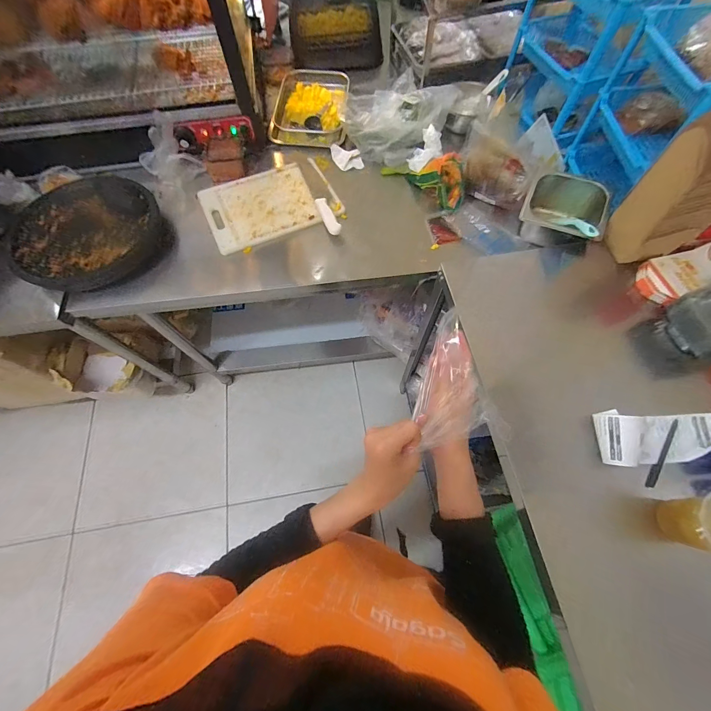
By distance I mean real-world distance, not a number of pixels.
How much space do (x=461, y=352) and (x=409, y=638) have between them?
0.282 m

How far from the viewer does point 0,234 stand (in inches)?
33.22

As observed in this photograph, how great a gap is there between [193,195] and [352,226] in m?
0.480

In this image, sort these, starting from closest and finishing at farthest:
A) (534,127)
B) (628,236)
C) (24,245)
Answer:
1. (628,236)
2. (24,245)
3. (534,127)

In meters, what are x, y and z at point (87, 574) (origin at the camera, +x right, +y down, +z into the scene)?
(-1.044, 0.852, 1.241)

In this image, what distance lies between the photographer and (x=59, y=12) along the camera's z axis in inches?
29.14

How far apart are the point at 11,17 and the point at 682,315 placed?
157.5cm

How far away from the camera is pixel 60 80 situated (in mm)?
851

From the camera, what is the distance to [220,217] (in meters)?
0.861

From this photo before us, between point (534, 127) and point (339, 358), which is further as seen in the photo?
point (339, 358)

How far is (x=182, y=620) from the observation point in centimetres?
25.9

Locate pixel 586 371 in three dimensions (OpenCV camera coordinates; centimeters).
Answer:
(56.9, 3.9, 78.6)

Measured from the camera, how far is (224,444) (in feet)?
4.607

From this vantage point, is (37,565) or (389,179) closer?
(389,179)

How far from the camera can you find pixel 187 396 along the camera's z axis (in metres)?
1.480

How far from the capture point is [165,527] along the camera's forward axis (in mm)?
1295

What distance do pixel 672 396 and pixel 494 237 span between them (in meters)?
0.503

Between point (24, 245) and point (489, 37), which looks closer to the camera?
point (24, 245)

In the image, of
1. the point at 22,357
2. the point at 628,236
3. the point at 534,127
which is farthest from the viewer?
the point at 22,357

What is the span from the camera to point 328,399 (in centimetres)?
142.8

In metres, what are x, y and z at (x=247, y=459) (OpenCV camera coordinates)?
(-0.466, 0.449, 1.381)

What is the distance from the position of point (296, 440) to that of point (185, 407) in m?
0.542

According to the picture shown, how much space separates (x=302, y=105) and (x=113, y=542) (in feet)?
5.827
